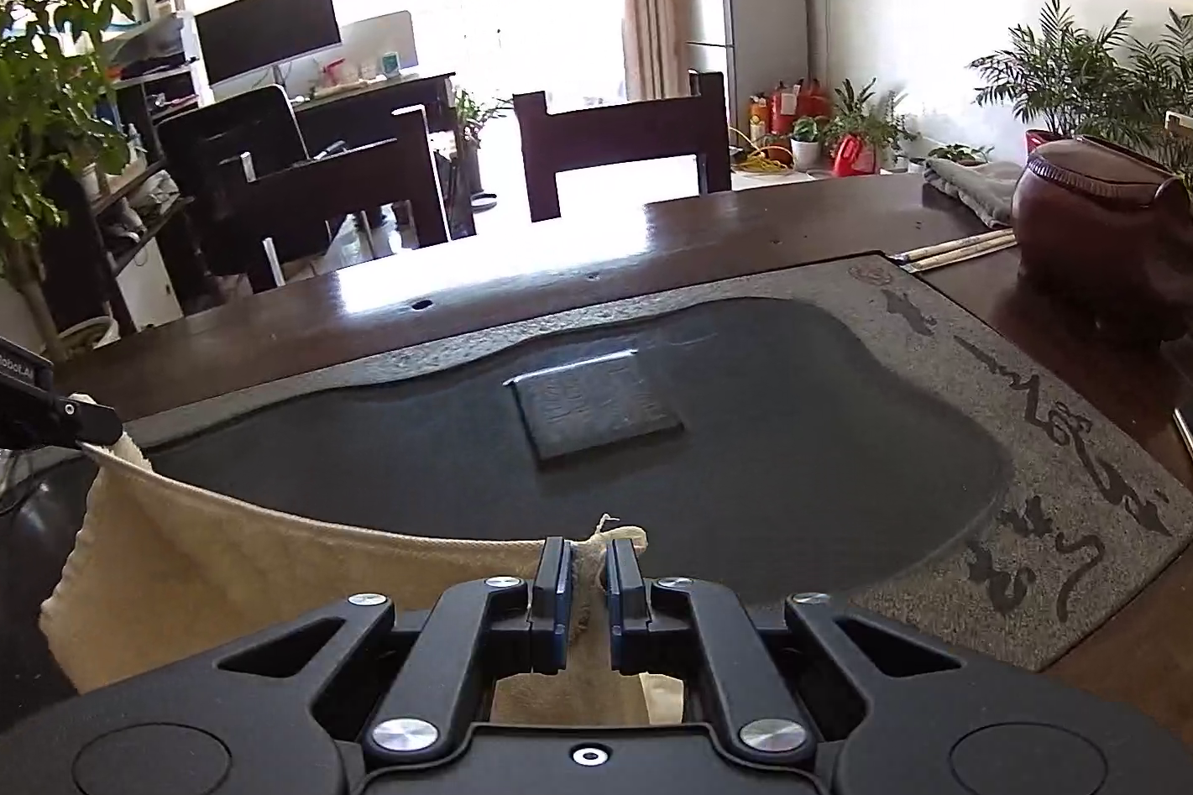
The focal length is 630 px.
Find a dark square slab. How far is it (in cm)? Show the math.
Location: (597, 412)
Opposite edges: (524, 422), (655, 389)
Size in pixels = sqrt((655 - 524)^2 + (422 - 389)^2) = 135 px
Physical size: about 8.5 cm
Depth = focal length * physical size / size in pixels = 630 * 8.5 / 135 = 39.7 cm
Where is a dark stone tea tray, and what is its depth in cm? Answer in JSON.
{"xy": [761, 429], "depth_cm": 35.5}
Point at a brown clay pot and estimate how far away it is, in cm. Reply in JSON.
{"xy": [1113, 227], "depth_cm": 34.0}
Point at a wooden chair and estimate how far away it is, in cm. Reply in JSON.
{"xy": [626, 143], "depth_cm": 109.9}
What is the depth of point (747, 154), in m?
3.121
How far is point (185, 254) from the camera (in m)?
1.970
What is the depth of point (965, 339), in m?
0.410
